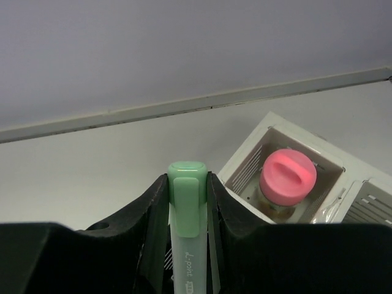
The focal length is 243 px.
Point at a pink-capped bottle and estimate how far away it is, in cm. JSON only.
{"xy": [288, 174], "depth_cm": 18.7}
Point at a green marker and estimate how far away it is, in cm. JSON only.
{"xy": [187, 208], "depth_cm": 14.4}
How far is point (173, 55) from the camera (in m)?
0.356
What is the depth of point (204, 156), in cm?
37.4
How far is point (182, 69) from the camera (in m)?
0.383
